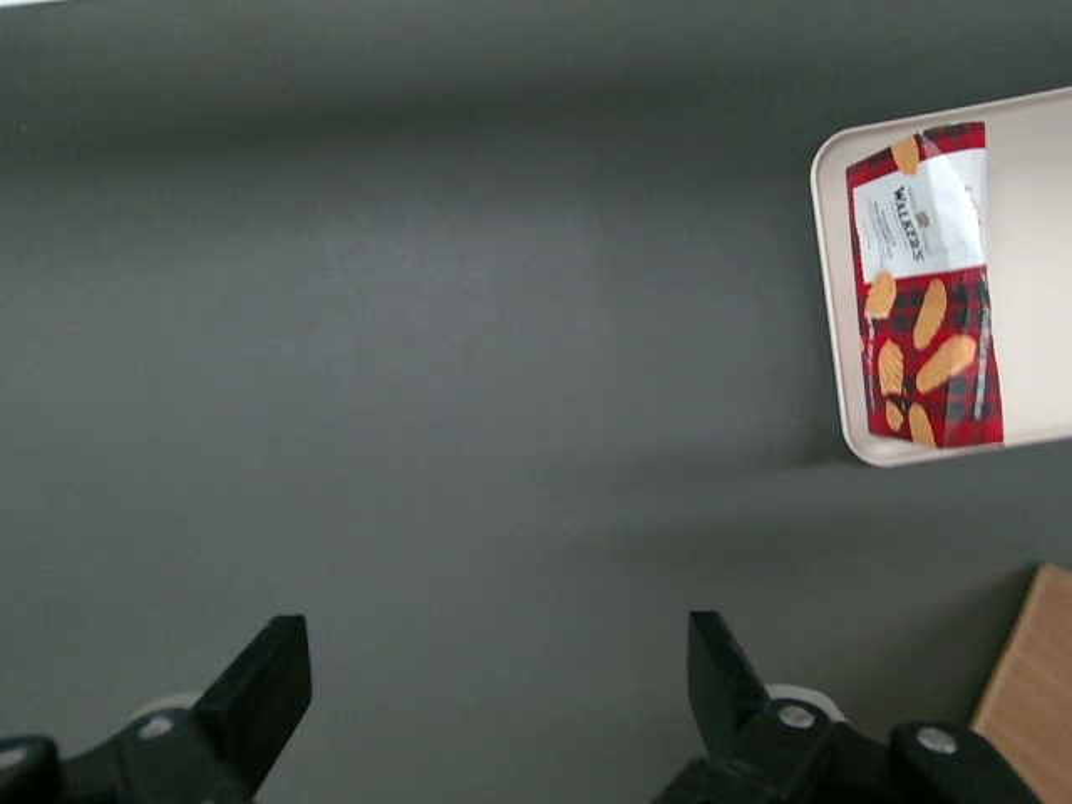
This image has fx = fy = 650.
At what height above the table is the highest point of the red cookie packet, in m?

Its top is 0.100 meters up.

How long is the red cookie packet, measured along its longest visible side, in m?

I'd guess 0.211 meters.

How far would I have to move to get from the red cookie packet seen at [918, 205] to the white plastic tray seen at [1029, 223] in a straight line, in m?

It's about 0.139 meters.

